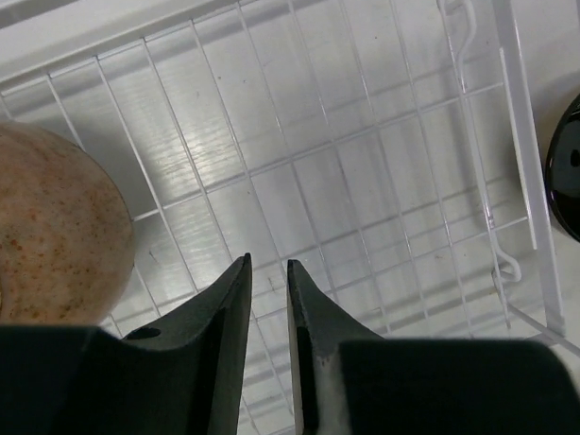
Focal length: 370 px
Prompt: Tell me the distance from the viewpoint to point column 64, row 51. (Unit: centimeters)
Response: ~22.7 cm

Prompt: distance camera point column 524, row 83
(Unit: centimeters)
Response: ~20.5 cm

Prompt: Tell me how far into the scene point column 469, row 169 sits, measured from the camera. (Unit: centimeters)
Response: ~26.8 cm

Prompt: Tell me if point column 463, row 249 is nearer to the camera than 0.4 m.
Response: yep

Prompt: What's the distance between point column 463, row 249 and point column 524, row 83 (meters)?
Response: ~0.123 m

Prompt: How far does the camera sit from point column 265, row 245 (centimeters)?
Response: ~26.4 cm

